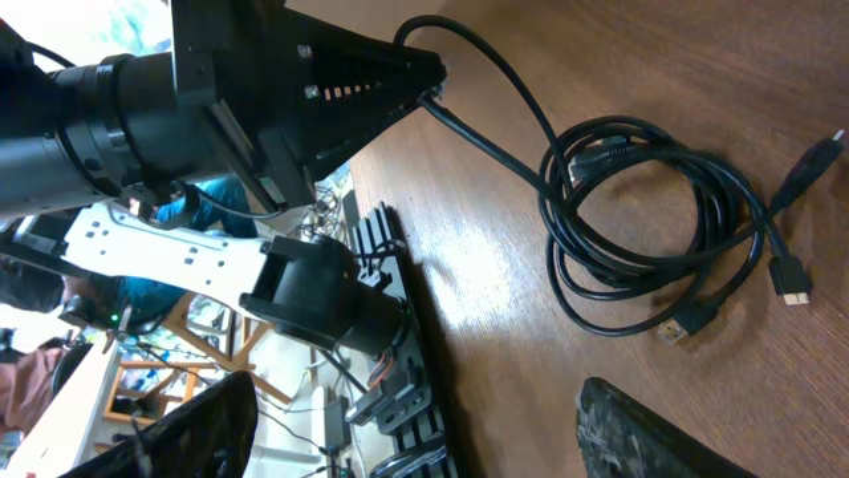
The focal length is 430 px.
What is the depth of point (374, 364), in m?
0.425
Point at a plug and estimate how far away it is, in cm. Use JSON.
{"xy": [791, 284], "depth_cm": 24.2}
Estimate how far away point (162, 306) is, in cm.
152.9
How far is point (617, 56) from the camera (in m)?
0.425
